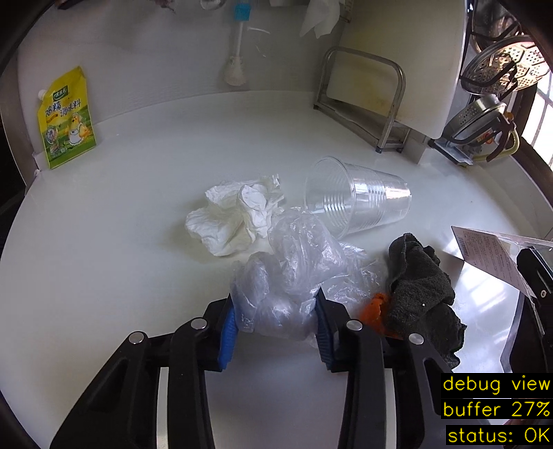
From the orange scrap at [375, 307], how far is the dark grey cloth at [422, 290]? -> Approx. 3.4 centimetres
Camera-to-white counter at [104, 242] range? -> Approx. 15.1 centimetres
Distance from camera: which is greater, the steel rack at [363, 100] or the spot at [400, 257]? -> The steel rack at [363, 100]
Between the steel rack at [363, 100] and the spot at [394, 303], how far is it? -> Approx. 36.6 centimetres
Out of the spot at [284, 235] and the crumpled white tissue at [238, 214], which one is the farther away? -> The crumpled white tissue at [238, 214]
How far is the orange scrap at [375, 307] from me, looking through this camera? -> Approx. 11.7 centimetres
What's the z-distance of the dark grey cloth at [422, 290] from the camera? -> Approx. 11.0 centimetres
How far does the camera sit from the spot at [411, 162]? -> Approx. 33.2 centimetres
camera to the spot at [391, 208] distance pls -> Approx. 16.3 centimetres
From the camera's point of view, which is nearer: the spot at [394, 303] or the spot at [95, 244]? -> The spot at [394, 303]
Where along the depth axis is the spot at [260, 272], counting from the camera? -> Approx. 9.9 centimetres
